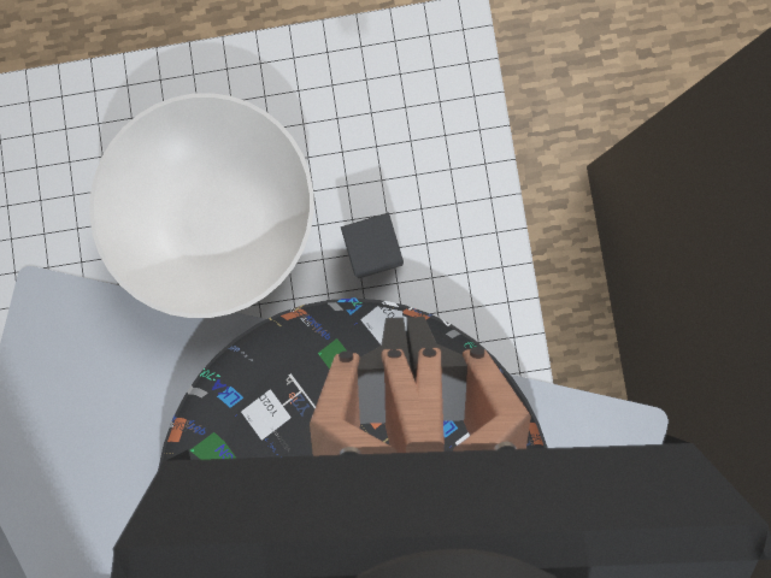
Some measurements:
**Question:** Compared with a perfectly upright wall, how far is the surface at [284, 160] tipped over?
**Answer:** approximately 38°

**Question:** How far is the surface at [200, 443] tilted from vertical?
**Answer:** approximately 57°

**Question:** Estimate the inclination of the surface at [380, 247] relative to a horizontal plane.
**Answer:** approximately 0°

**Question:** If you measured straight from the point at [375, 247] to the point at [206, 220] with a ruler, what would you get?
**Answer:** approximately 13.9 cm

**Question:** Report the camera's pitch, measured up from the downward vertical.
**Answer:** approximately 3°

